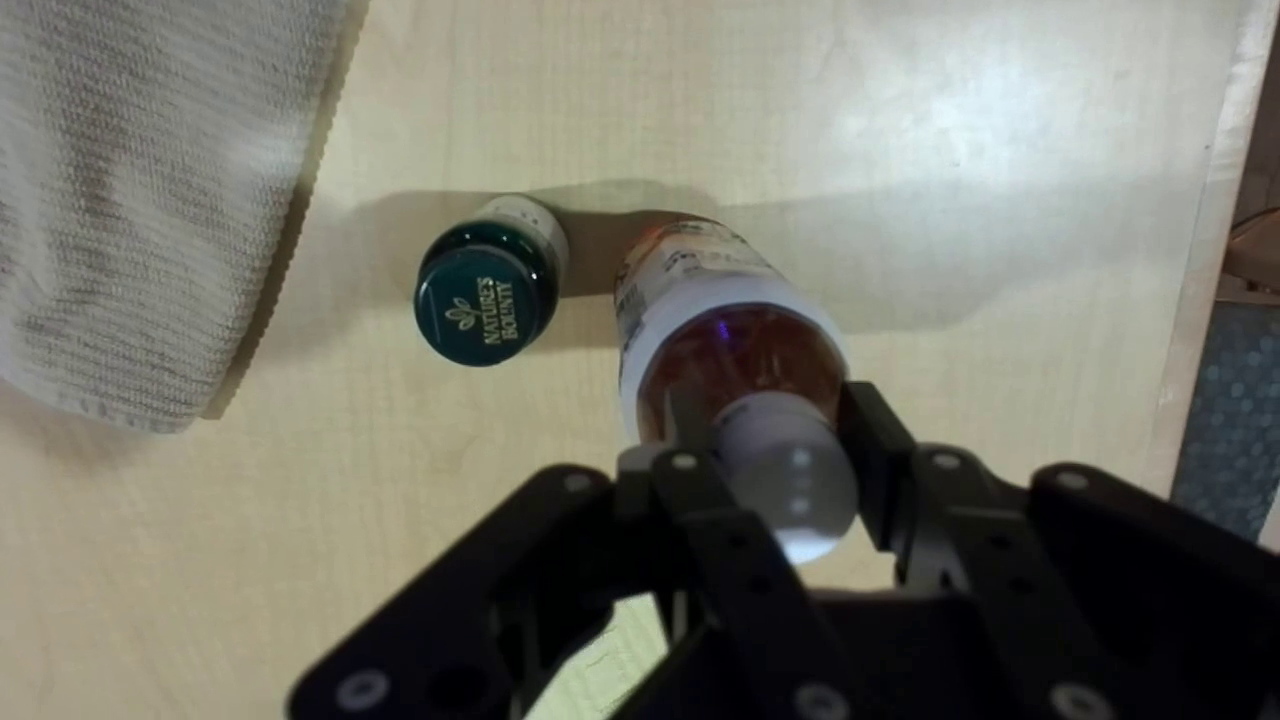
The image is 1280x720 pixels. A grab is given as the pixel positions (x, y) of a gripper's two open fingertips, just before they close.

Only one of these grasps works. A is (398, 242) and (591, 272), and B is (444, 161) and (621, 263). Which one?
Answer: A

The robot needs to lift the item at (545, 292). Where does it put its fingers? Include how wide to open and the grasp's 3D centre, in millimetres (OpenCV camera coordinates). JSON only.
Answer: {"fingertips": [[407, 223], [574, 331]], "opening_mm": 70, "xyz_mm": [-55, -30, 264]}

